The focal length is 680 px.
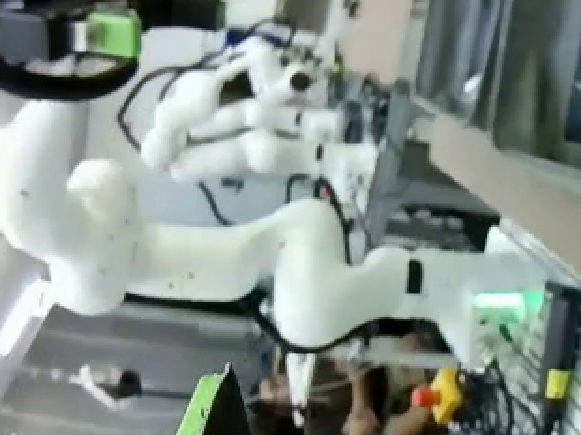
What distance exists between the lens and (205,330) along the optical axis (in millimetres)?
5640

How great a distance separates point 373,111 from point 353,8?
68.8cm

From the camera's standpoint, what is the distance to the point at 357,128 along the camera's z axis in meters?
2.397

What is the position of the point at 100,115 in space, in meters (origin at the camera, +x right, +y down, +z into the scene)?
(-1.608, -0.838, 5.589)

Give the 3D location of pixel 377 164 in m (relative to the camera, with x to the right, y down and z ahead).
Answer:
(0.265, -0.163, 2.089)

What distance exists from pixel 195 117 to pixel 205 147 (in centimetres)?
10.2

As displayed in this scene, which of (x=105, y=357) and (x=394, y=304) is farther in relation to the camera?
(x=105, y=357)

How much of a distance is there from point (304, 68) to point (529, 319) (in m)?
1.298

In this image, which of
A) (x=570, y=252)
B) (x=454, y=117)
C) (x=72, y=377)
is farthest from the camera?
(x=72, y=377)

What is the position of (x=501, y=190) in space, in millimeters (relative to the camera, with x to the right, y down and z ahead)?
(274, -35, 867)

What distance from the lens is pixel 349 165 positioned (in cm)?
214.6

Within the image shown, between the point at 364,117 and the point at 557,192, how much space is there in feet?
5.286

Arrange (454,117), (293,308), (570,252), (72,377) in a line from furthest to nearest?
(72,377) → (293,308) → (454,117) → (570,252)

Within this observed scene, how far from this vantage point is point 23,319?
15.590ft

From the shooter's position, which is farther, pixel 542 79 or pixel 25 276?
pixel 25 276

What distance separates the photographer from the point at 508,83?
70.4 centimetres

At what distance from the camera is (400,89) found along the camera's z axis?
1986mm

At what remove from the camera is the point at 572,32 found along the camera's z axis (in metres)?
0.683

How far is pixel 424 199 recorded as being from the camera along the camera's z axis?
6.992 ft

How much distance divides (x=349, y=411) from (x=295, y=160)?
1.129m

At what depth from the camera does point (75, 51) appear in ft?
1.321

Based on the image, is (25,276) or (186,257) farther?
(25,276)

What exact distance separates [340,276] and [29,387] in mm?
3861
